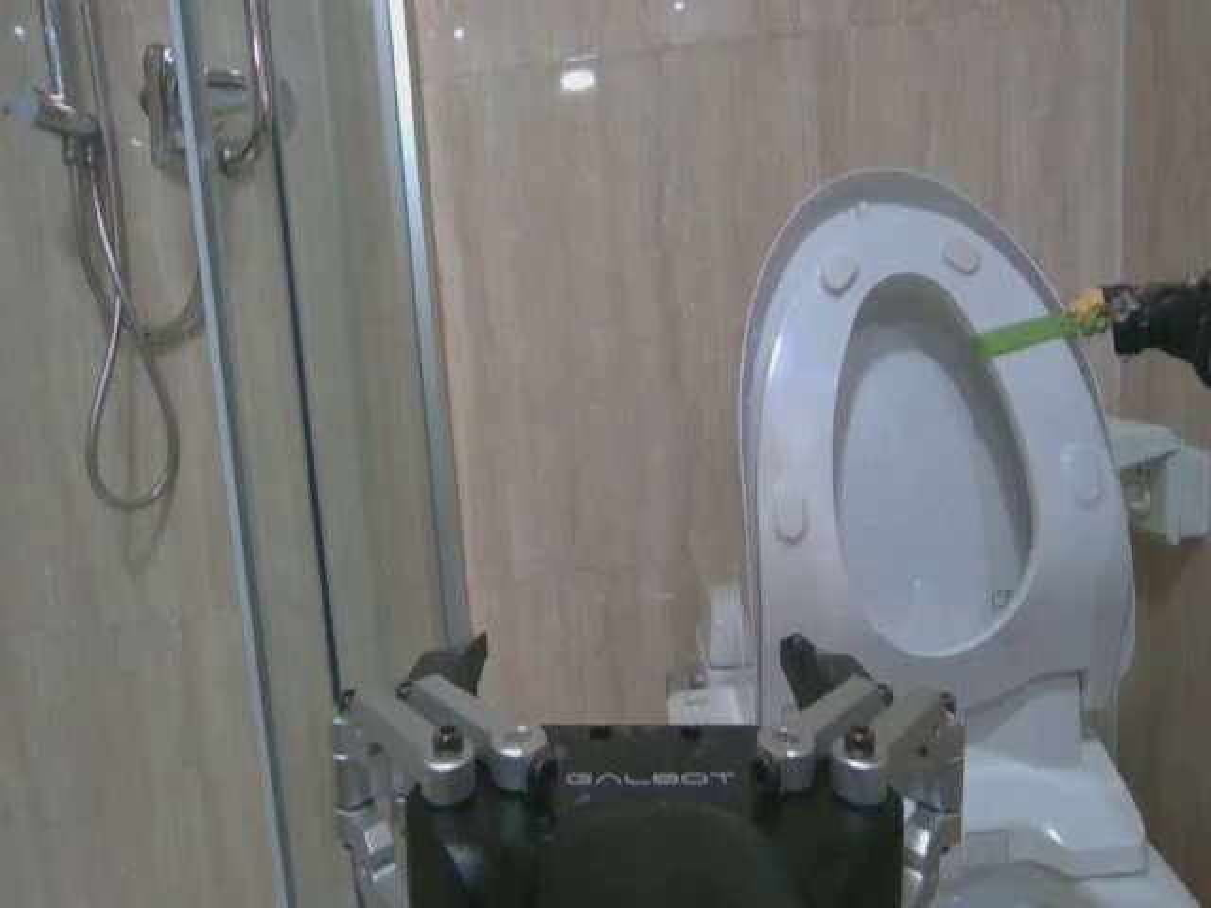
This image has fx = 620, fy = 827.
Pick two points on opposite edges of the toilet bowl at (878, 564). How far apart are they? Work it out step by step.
Real size ~ 37.9 cm
Edges: (745, 588), (1124, 520)
Size in pixels = sqrt((1124 - 745)**2 + (588 - 520)**2) = 385 px
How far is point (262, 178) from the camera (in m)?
0.572
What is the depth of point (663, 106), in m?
0.942
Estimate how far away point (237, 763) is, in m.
1.015
